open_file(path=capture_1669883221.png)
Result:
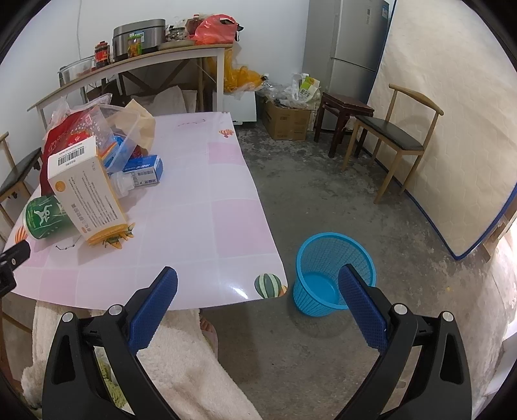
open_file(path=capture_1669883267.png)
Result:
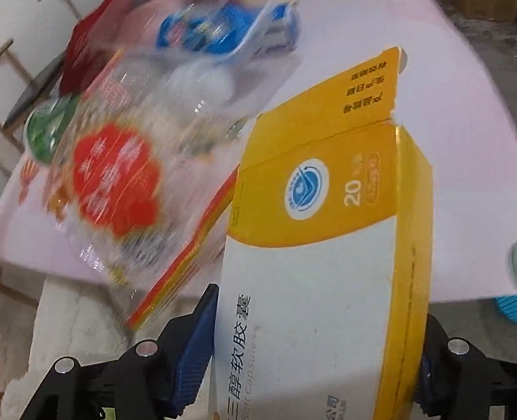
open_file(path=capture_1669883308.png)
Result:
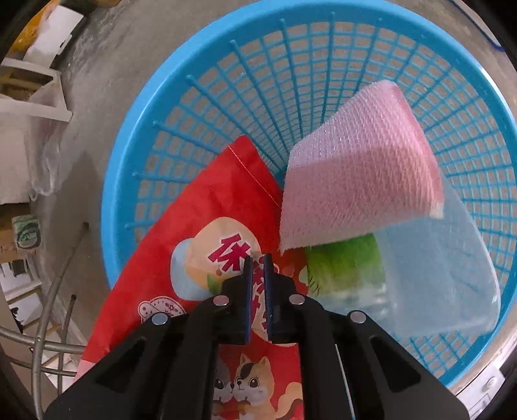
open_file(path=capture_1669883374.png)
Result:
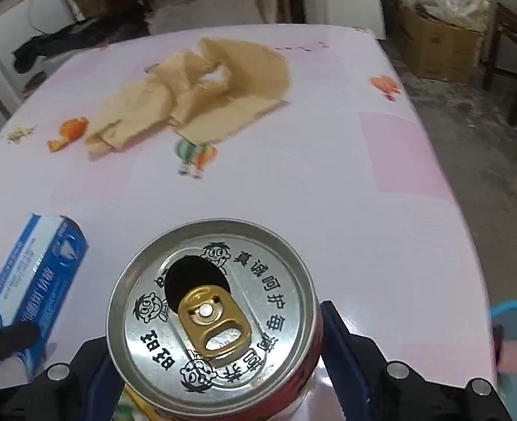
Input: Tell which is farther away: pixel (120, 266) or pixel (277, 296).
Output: pixel (120, 266)
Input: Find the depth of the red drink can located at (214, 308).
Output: 0.079 metres
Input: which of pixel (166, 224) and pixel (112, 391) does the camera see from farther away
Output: pixel (166, 224)
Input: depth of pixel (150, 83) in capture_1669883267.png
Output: 0.191 metres
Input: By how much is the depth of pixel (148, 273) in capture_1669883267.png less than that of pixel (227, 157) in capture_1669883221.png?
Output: 0.210 metres
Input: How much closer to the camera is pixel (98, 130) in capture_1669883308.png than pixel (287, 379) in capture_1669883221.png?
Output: 0.123 metres
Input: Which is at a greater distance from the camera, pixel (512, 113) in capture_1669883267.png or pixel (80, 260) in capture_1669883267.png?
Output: pixel (512, 113) in capture_1669883267.png
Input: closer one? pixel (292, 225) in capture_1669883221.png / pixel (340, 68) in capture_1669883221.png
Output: pixel (292, 225) in capture_1669883221.png
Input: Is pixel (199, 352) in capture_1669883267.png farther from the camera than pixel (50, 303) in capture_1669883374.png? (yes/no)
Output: no
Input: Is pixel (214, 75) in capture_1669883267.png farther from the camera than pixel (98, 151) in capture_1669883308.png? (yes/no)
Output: no
